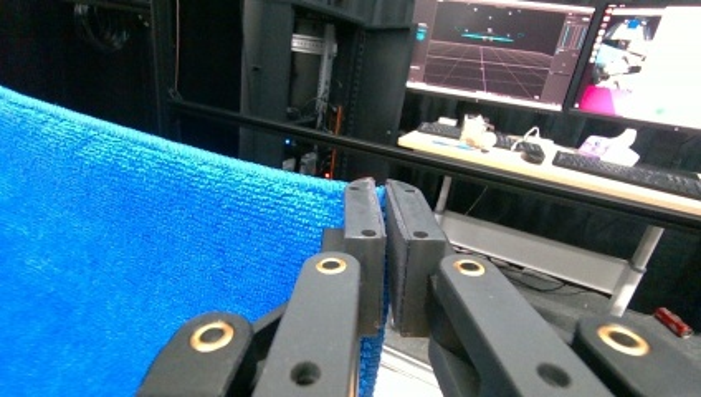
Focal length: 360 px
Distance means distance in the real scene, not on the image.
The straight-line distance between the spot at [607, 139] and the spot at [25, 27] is 1.768 m.
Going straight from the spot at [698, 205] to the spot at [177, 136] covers 1.631 m.
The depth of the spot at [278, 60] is 1.392 m.
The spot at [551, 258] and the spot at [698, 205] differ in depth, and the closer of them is the spot at [698, 205].
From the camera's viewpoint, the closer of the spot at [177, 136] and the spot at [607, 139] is the spot at [607, 139].
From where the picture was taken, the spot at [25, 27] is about 1.002 m away.
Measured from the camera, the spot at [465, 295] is 0.063 m away.
